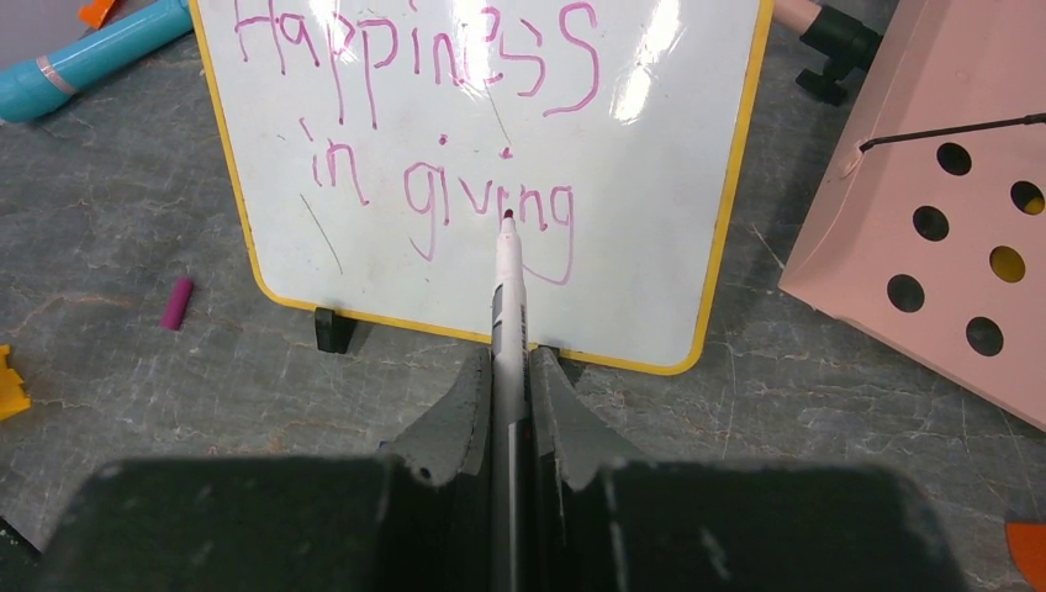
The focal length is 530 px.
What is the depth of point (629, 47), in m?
0.237
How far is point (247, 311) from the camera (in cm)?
40.2
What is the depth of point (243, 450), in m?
0.361
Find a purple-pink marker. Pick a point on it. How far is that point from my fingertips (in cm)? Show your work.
Where the fingertips would meet: pixel (516, 359), depth ≈ 14.9 cm
Purple-pink marker: pixel (183, 289), depth ≈ 41.1 cm
Forward = object depth - fingertip depth = 41.1 - 14.9 = 26.2 cm
Right of the fingertips ≈ -26.1 cm
Down from the fingertips ≈ -2.4 cm
Total distance = sqrt(forward^2 + right^2 + down^2) = sqrt(26.2^2 + (-26.1)^2 + (-2.4)^2) = 37.1 cm
